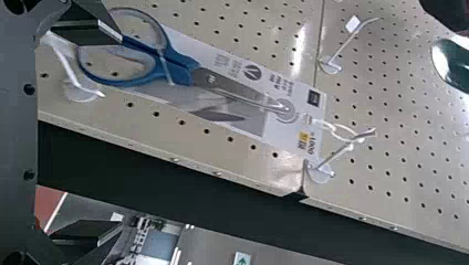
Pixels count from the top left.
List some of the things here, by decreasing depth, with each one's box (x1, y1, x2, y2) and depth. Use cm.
1. white metal hook: [319, 15, 381, 74], 36.9 cm
2. white metal hook: [304, 119, 376, 183], 29.8 cm
3. blue-handled scissors: [77, 8, 290, 114], 18.5 cm

